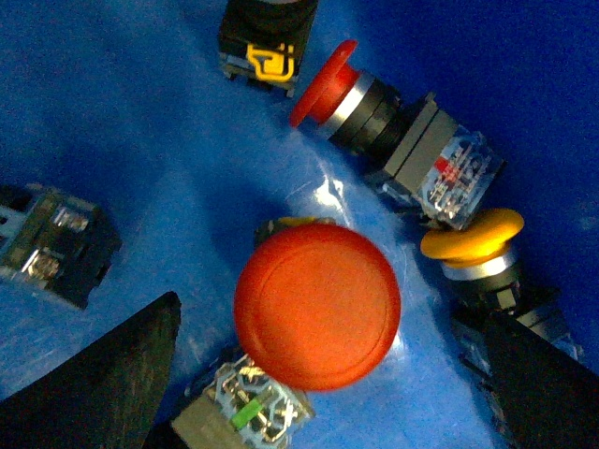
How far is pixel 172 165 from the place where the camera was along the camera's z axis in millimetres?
148

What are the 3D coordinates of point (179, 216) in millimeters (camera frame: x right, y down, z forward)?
(-47, -5, 147)

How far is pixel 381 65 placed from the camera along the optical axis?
0.16 meters

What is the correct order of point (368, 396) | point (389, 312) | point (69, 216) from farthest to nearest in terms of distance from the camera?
point (368, 396)
point (69, 216)
point (389, 312)

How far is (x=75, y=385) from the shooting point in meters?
0.07

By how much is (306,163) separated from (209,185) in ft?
0.13

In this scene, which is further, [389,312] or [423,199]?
[423,199]

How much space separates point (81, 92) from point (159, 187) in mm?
49

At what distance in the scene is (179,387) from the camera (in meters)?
0.14

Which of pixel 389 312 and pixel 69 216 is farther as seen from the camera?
pixel 69 216

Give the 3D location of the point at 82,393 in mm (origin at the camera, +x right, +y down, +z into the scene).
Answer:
(-37, 28, 64)

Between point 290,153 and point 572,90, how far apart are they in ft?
0.31

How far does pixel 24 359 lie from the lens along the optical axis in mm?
138

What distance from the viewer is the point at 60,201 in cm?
11.3

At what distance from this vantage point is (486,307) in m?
0.14

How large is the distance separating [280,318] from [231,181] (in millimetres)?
85

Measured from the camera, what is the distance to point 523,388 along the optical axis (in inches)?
3.35

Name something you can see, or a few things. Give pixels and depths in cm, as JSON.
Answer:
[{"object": "black switch block", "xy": [262, 43], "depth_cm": 11.9}, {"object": "yellow button", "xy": [473, 235], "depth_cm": 13.3}, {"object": "red button", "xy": [317, 304], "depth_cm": 7.9}]
